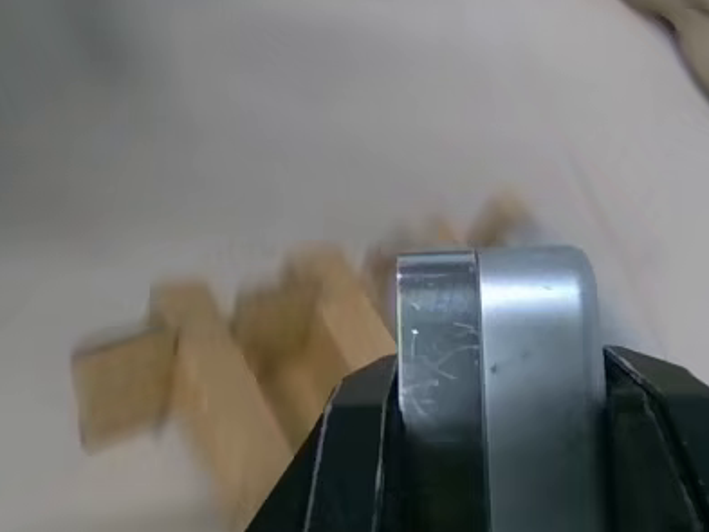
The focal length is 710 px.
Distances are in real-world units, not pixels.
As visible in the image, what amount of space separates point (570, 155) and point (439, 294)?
29.1 cm

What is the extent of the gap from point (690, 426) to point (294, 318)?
14.7 centimetres

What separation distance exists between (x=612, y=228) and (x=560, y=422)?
27.0 centimetres

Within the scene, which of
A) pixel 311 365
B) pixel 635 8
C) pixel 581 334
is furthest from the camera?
pixel 635 8

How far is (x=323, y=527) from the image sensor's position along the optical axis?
62mm

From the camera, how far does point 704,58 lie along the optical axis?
1.413ft

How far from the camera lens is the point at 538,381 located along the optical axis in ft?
0.257

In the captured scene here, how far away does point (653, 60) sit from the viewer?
1.422 ft

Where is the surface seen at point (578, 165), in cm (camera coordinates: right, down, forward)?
(11.0, -5.0, 34.8)

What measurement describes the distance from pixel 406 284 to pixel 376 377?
0.040 ft

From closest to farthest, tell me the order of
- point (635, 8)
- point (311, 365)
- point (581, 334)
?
point (581, 334) → point (311, 365) → point (635, 8)

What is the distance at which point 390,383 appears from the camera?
8.5 cm

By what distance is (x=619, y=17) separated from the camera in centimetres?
45.4

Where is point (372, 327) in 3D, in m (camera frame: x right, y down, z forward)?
(0.005, 0.017, 0.202)

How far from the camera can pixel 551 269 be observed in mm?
84

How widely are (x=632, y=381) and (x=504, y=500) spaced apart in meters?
0.020

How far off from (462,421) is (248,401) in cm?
10.9

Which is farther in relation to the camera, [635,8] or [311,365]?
[635,8]

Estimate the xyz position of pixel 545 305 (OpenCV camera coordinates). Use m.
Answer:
(0.022, 0.004, 0.081)

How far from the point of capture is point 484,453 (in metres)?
0.077

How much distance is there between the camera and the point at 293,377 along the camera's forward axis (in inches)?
7.80
